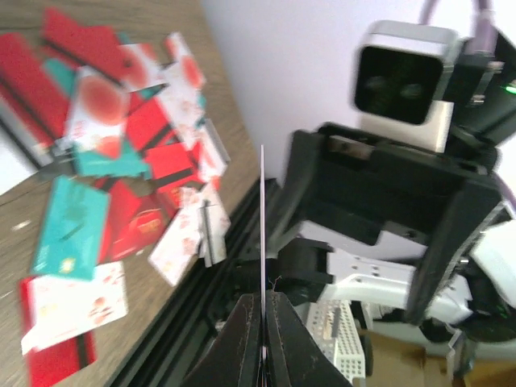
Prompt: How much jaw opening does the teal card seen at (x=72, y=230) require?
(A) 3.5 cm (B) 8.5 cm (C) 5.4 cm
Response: (C)

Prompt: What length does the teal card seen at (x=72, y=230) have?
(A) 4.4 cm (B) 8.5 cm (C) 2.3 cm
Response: (B)

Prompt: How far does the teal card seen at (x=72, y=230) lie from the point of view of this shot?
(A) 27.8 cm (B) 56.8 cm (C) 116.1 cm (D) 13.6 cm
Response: (A)

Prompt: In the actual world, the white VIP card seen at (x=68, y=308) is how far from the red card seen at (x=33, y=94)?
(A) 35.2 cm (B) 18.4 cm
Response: (B)

